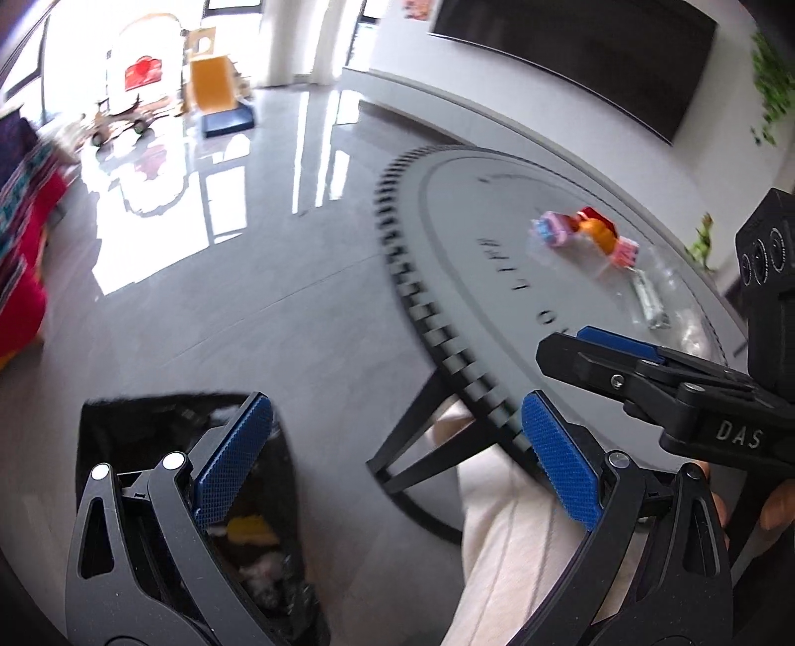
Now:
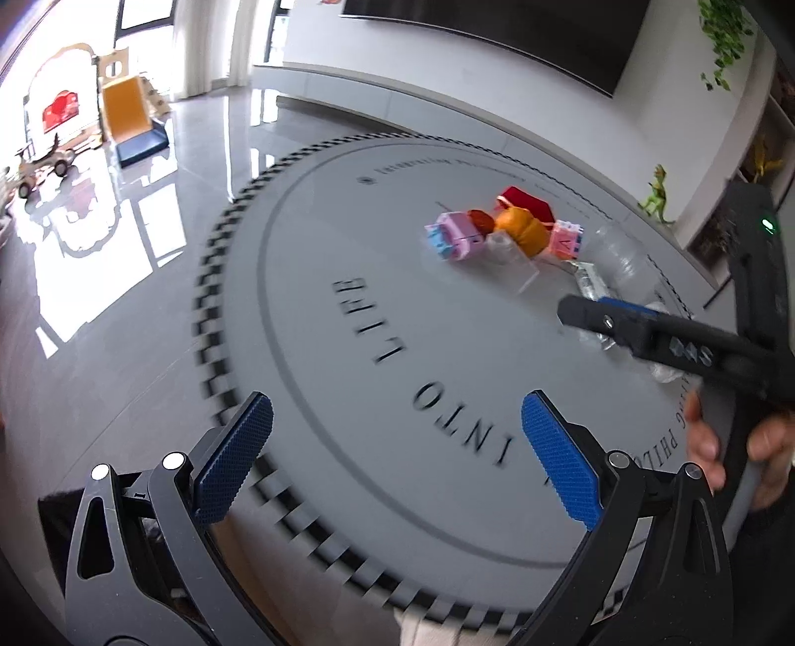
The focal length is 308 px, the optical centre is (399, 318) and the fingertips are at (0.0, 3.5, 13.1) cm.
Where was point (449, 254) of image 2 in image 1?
[550, 240]
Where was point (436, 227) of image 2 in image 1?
[541, 220]
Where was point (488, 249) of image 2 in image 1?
[576, 242]
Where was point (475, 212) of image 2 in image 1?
[566, 216]
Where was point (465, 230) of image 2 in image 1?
[563, 225]
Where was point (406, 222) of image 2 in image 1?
[515, 215]
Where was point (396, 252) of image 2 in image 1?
[514, 231]
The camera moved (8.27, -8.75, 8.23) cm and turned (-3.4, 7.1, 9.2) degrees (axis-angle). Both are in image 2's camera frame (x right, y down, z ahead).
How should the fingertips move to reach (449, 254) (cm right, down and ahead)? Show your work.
Match in image 1: (550, 240)
Lens distortion: too large to triangulate
Estimated depth ≈ 28.8 cm
Right of the camera ≈ 4.8 cm
Down from the camera ≈ -6.1 cm
Offset = (right, down, depth) − fingertips = (4.8, -6.1, 28.8) − (0.0, 3.5, 13.1) = (4.8, -9.6, 15.7) cm
Would closing now pinch that exact spot? no
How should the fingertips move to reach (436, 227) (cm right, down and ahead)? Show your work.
Match in image 1: (541, 220)
Lens distortion: too large to triangulate
Estimated depth ≈ 28.4 cm
Right of the camera ≈ 3.5 cm
Down from the camera ≈ -8.7 cm
Offset = (right, down, depth) − fingertips = (3.5, -8.7, 28.4) − (0.0, 3.5, 13.1) = (3.5, -12.2, 15.3) cm
Would closing now pinch that exact spot? no
